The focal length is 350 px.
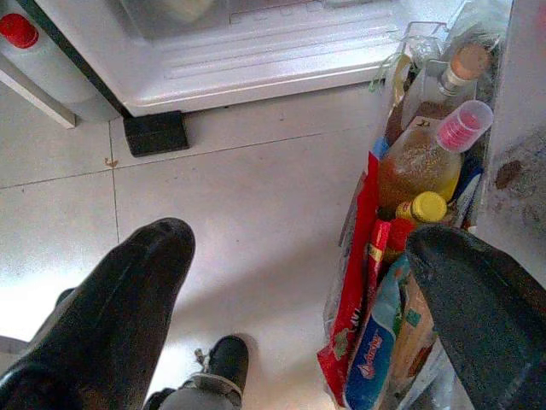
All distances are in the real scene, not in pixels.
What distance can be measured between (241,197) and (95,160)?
11.64 inches

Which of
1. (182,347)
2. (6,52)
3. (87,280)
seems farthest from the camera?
(182,347)

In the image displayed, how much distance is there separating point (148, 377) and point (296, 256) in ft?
1.89

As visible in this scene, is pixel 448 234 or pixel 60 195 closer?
pixel 448 234

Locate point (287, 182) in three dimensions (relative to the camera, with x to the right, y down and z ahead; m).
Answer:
(0.027, -0.038, 0.668)

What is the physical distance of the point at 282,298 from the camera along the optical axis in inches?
24.62

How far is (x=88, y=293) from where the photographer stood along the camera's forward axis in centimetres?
6.4

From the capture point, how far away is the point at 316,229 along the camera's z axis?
652 millimetres

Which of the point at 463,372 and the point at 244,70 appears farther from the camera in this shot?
the point at 244,70

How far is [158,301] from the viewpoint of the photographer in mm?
77

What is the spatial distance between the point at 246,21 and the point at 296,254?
441 mm

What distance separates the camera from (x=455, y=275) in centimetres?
8.0

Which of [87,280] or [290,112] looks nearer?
[87,280]

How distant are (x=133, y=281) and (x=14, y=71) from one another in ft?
2.02

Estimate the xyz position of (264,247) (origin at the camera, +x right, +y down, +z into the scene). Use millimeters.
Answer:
(-17, 84, 644)

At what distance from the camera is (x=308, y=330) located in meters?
0.61

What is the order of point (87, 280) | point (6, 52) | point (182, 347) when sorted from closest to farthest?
point (87, 280) < point (6, 52) < point (182, 347)

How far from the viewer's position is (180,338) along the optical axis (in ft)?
2.02

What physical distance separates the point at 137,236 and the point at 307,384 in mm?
606

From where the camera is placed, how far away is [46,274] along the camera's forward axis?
64.1 cm

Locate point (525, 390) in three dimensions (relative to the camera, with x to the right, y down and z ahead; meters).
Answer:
(0.046, 0.034, 0.062)

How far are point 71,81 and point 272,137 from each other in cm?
36.0

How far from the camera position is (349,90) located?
702 millimetres
